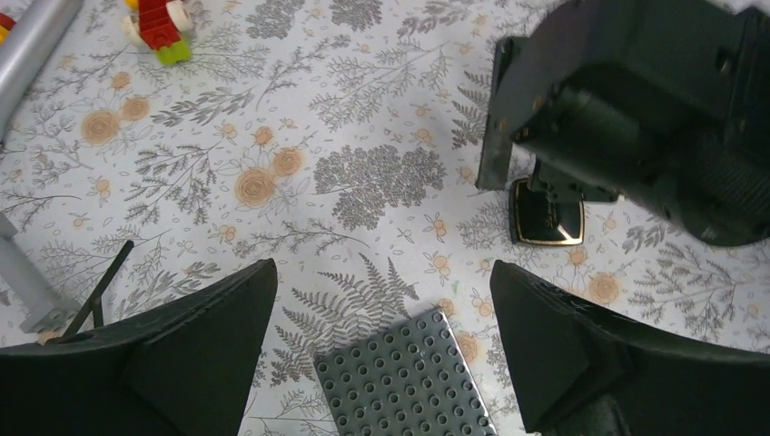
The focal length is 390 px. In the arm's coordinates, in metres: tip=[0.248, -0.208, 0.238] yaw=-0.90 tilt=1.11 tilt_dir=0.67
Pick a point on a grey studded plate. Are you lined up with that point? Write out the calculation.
Grey studded plate: pixel (397, 381)
Going straight down, the gripper lands at: (382, 299)
Gap right in the image ~ 0.015 m
Gap up in the image ~ -0.072 m
Image right, in the arm's axes = (cos(yaw), sin(yaw)) = (cos(-0.90), sin(-0.90)) = (0.622, -0.783)
Image up, in the arm's axes = (-sin(yaw), cos(yaw)) = (0.783, 0.622)
Move = gap right * image right + gap up * image up = 0.015 * (0.622, -0.783) + (-0.072) * (0.783, 0.622) = (-0.047, -0.057) m
Target = tip + move = (0.248, -0.208) + (-0.047, -0.057) = (0.201, -0.265) m
Distance to move = sqrt((-0.047)**2 + (-0.057)**2) = 0.074 m
Lined up (within 0.02 m)? 0.074 >= 0.02, so no
